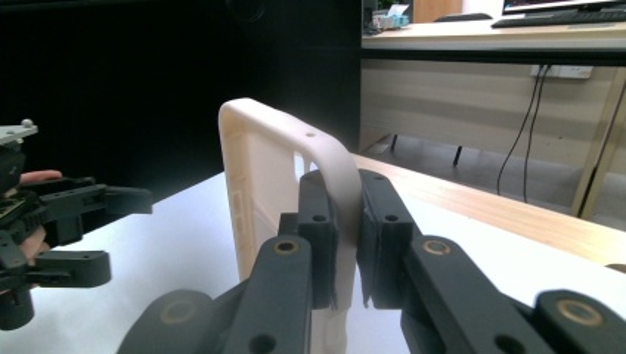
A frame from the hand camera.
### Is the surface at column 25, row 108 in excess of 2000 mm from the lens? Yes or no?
no

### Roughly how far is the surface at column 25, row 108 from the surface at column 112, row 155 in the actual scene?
282 mm

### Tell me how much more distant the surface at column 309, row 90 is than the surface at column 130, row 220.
1070 mm

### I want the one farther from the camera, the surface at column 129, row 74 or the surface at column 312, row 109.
the surface at column 312, row 109

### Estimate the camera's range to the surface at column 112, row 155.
1188 mm

